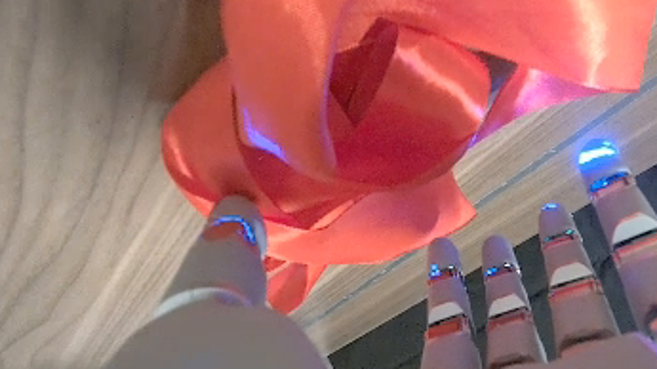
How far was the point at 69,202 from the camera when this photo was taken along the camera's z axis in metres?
0.18

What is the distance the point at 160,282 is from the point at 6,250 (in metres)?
0.09

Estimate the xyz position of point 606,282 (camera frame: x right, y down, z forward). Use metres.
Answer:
(0.414, 0.131, 0.561)

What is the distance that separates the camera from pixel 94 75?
0.13 metres

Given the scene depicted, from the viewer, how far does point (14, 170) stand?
0.15 meters

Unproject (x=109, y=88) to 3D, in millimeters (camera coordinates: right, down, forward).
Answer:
(-61, -24, 139)

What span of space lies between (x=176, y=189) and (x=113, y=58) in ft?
0.23

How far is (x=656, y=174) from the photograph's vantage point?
52.1 cm

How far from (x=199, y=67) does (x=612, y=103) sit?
0.851 feet

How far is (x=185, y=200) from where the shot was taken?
0.20 m

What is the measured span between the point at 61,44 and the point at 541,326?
70.5 centimetres

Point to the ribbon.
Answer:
[393,86]

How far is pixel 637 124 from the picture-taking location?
1.048 ft

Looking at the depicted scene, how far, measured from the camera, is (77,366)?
34.0cm

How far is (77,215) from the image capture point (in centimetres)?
18.4
